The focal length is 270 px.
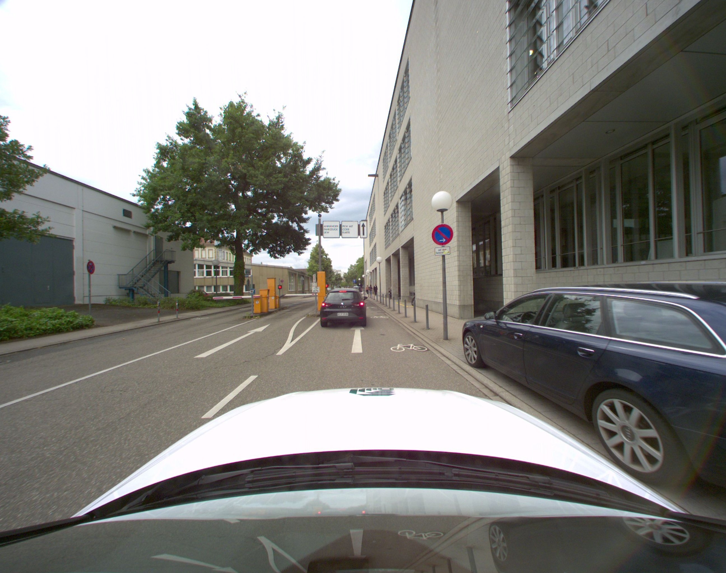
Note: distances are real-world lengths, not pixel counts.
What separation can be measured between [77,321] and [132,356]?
24.9 feet

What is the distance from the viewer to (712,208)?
564 cm

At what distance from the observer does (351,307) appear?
964 centimetres

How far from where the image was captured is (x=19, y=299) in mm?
14742

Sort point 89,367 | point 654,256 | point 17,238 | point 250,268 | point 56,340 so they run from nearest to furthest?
point 89,367
point 654,256
point 56,340
point 17,238
point 250,268

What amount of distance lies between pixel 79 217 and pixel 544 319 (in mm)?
26332

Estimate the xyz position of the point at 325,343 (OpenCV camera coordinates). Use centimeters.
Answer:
(-112, 154, 720)

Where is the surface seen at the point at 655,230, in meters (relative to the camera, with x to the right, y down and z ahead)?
(7.02, -1.30, 6.64)

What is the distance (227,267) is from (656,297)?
1890 inches

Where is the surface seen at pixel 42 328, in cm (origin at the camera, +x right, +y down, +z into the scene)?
(-1146, 152, 956)

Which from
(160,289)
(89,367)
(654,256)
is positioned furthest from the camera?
(160,289)

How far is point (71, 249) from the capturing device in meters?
17.5

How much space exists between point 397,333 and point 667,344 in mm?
6952

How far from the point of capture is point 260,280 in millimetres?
43428

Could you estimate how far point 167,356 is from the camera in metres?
6.24

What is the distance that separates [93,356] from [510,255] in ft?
35.3

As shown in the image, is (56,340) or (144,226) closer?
(56,340)

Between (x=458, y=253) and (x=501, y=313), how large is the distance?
7278 millimetres

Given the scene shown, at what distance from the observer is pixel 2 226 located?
30.7 feet

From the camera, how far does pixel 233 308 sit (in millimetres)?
21137

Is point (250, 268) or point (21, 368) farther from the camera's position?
point (250, 268)

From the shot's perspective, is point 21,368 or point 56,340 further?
point 56,340

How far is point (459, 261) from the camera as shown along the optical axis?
11.2 meters
